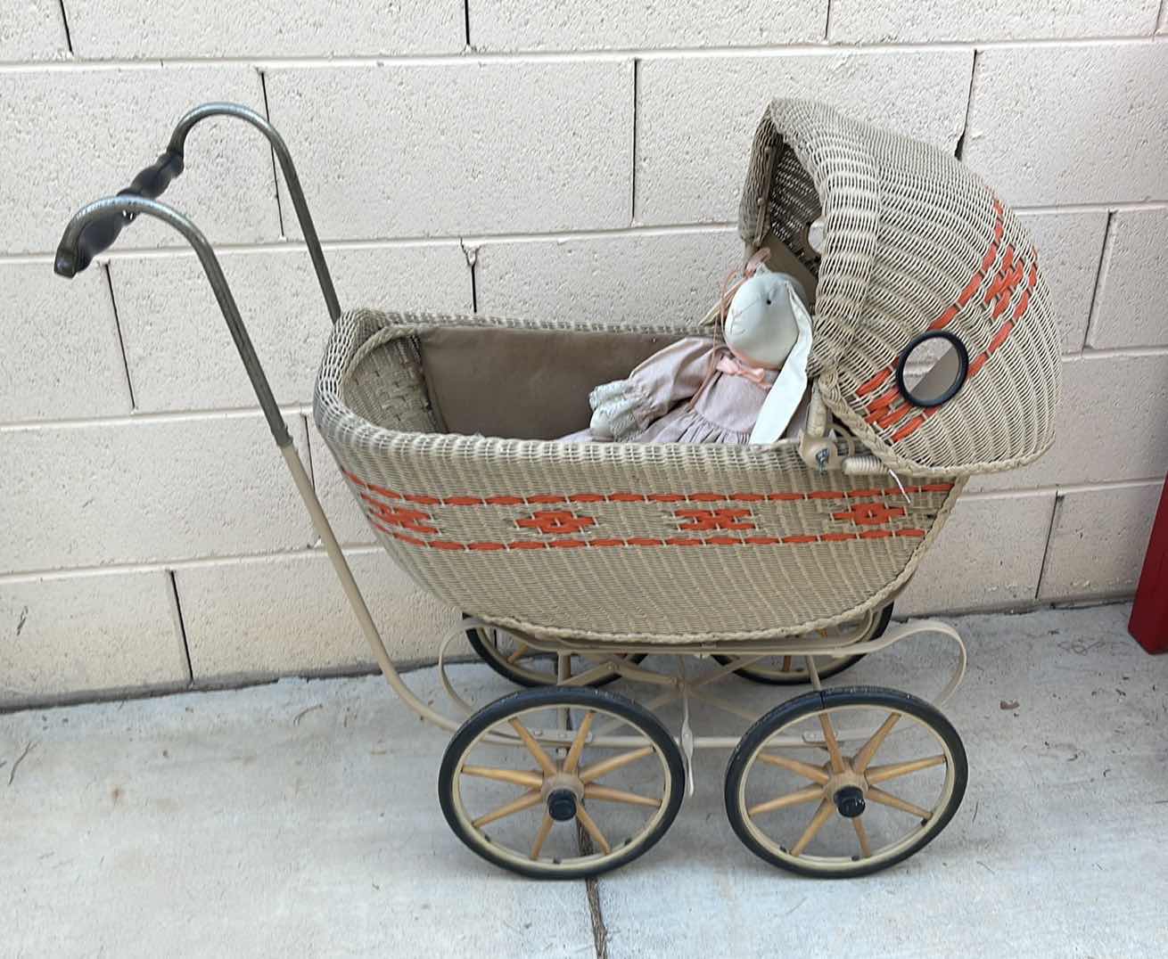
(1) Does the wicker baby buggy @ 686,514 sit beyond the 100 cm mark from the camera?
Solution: yes
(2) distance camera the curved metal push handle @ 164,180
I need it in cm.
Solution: About 154.2 cm.
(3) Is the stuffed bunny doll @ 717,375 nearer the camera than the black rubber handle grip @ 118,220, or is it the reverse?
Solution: The black rubber handle grip sits closer.
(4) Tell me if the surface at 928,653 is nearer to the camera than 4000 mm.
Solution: yes
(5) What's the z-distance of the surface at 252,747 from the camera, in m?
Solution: It's about 1.976 m away.
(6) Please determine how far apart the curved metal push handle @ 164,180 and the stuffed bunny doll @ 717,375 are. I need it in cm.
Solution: About 60.3 cm apart.
